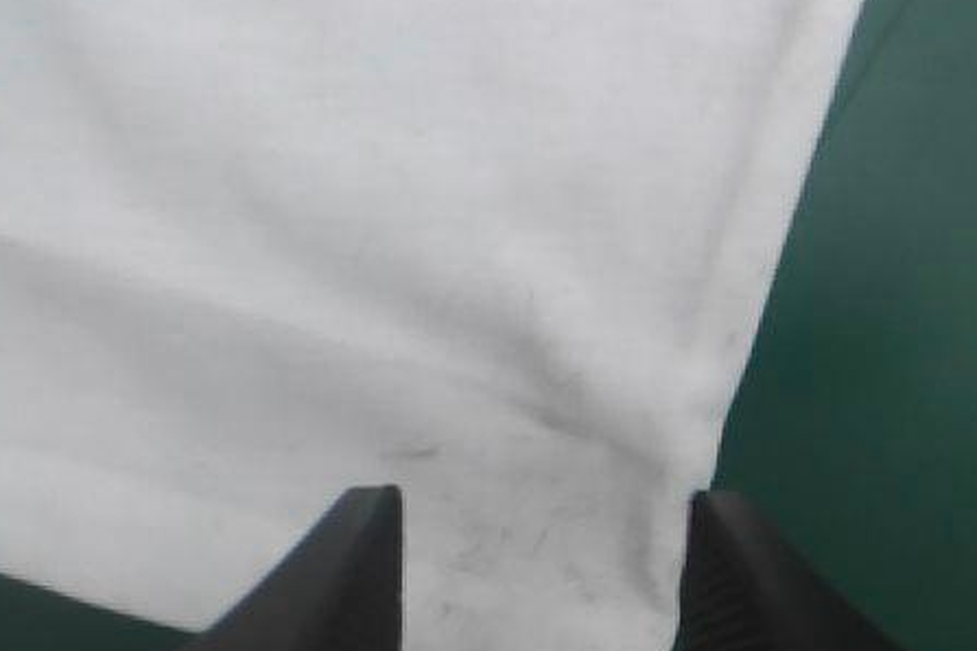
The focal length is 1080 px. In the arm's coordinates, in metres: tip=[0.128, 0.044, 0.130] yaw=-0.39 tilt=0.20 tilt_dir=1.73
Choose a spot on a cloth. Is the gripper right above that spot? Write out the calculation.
Cloth: pixel (298, 154)
Spot straight below the gripper: (576, 411)
Offset right in the image ~ -0.046 m
Offset up in the image ~ 0.042 m
Image right, in the arm's axes = (cos(yaw), sin(yaw)) = (cos(-0.39), sin(-0.39)) = (0.925, -0.380)
Image up, in the arm's axes = (-sin(yaw), cos(yaw)) = (0.380, 0.925)
Move = offset right * image right + offset up * image up = -0.046 * (0.925, -0.380) + 0.042 * (0.380, 0.925) = (-0.027, 0.056) m
Goal = tip + move = (0.128, 0.044) + (-0.027, 0.056) = (0.101, 0.100) m
Length of the move = sqrt((-0.027)**2 + 0.056**2) = 0.062 m
Lined up (within 0.02 m)? 0.062 >= 0.02, so no
